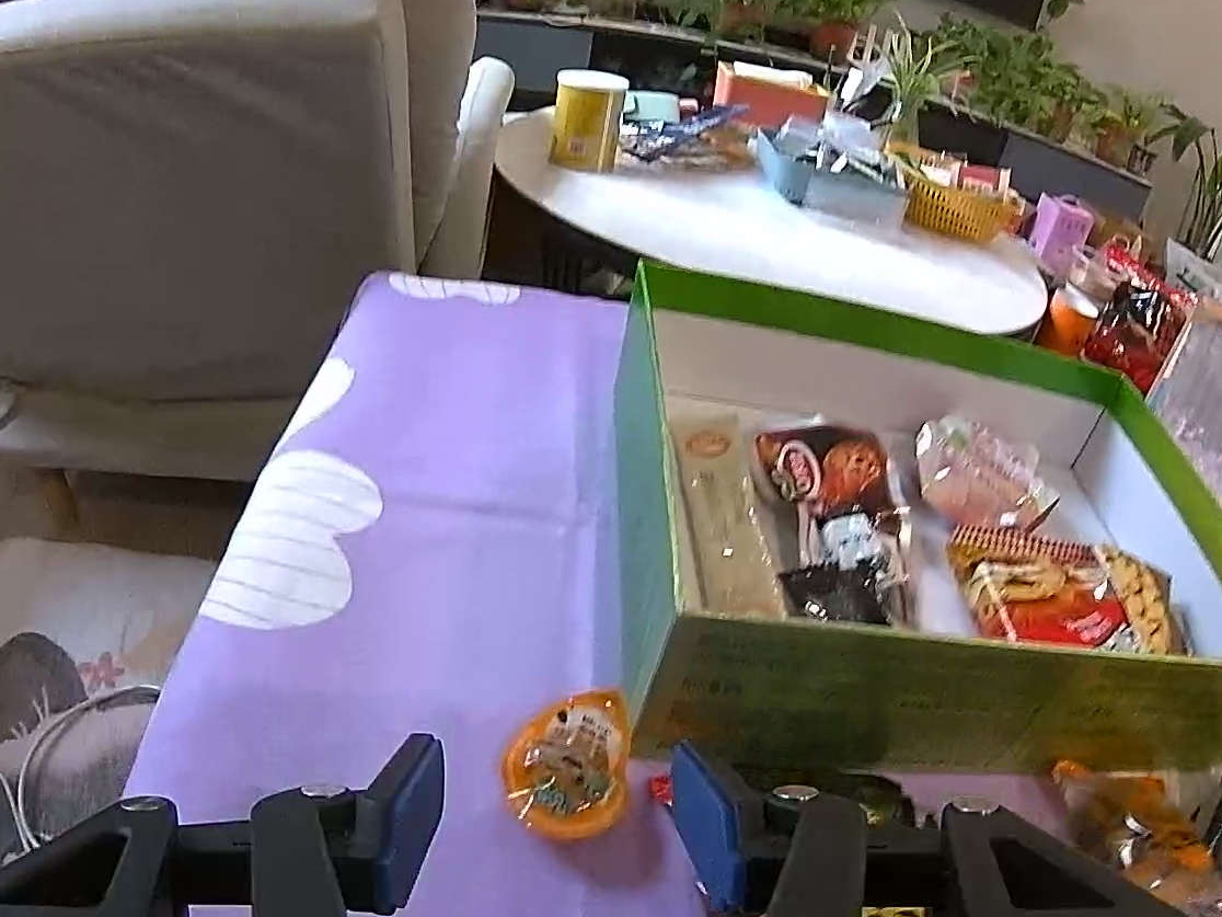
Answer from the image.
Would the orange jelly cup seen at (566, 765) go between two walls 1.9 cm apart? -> no
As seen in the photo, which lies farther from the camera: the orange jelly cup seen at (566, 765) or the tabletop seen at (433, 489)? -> The tabletop is farther.
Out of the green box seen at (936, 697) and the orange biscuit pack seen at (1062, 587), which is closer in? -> The green box.
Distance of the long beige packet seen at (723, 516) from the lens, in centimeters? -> The long beige packet seen at (723, 516) sits about 31.2 cm away.
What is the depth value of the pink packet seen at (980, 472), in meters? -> The depth is 0.330 m.
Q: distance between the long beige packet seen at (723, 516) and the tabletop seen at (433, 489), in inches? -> Close to 4.5 in.
